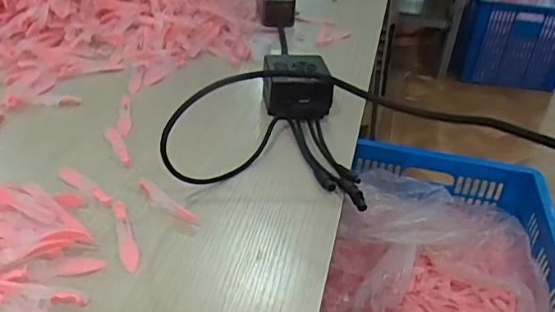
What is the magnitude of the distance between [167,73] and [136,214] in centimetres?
28.7

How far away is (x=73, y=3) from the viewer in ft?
2.60

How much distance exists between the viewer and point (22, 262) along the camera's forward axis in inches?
15.43

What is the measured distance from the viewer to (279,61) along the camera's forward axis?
2.079ft

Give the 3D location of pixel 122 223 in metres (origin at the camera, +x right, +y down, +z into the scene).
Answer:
(-0.131, 0.057, 0.439)

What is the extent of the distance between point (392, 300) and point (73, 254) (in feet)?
2.10

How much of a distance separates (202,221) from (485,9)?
2.08 m

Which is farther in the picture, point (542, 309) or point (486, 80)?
point (486, 80)

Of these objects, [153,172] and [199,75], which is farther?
[199,75]

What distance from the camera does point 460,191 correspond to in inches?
46.78

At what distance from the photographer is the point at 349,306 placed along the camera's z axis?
2.905 ft

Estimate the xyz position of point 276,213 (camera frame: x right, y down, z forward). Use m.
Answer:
(-0.001, 0.052, 0.468)

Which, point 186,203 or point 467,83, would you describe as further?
point 467,83

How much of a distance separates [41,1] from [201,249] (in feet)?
1.72

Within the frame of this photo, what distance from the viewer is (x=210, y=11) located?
83.6 centimetres

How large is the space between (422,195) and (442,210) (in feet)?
0.20

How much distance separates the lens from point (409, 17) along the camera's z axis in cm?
257.2

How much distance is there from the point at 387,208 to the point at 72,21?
2.252 feet

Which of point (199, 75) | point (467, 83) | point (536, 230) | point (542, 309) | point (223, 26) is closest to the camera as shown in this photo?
point (199, 75)

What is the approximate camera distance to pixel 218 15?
0.83 meters

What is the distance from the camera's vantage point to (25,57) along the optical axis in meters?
0.67

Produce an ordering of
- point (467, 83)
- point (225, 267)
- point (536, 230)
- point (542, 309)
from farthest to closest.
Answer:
point (467, 83) → point (536, 230) → point (542, 309) → point (225, 267)

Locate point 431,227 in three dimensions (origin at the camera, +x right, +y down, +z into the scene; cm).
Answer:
(30.5, 14.2, 103.0)
